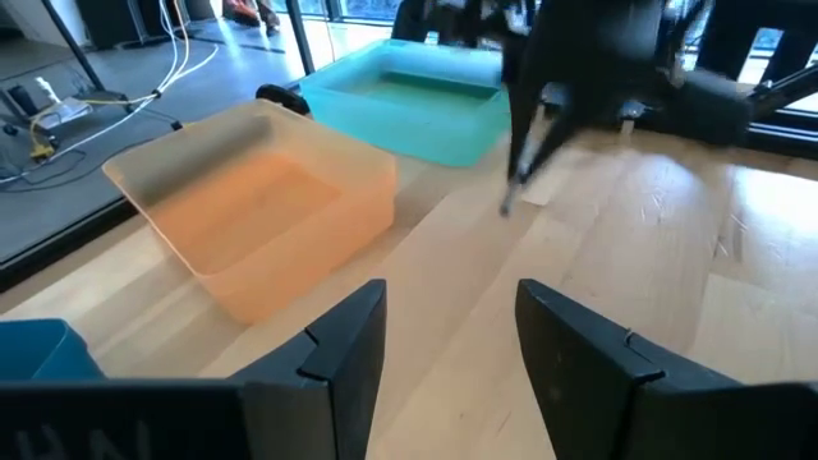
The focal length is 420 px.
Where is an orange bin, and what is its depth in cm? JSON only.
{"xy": [262, 192], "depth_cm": 46.9}
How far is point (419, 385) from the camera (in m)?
0.279
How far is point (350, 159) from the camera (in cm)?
41.1
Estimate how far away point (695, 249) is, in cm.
34.7
